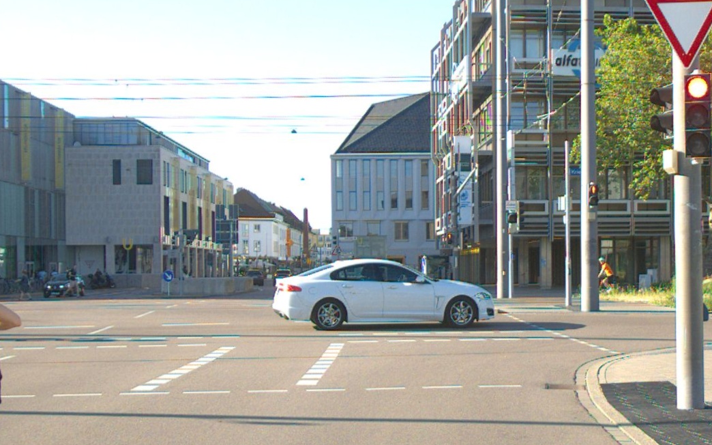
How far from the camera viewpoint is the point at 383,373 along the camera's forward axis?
14781mm

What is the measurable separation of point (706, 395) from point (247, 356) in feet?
27.1

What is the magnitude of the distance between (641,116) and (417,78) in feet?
101

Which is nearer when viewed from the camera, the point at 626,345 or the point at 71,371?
the point at 71,371

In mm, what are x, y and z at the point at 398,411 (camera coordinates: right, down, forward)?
(425, 1809, 11018)

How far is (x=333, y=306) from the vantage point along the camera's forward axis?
2367 cm

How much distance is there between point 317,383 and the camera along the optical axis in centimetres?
1365

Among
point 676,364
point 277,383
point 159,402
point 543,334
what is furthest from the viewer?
point 543,334

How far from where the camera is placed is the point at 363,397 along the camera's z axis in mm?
12236

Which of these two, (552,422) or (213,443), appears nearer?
(213,443)

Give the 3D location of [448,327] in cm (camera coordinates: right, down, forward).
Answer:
(200, 218, 2386)

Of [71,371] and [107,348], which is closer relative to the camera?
[71,371]

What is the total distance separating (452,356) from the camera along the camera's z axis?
17.3m

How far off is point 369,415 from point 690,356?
762 cm

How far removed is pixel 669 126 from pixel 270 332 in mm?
38969

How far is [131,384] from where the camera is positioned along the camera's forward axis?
13.6m

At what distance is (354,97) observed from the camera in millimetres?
37497

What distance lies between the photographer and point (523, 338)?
20929mm

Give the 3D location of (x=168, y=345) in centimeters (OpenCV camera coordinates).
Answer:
(-335, 211, 2014)

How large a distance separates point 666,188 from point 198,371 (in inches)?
2197

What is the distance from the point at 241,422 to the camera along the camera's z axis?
34.0 feet

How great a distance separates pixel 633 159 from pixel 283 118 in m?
28.9

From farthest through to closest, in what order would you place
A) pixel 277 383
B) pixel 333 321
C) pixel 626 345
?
1. pixel 333 321
2. pixel 626 345
3. pixel 277 383
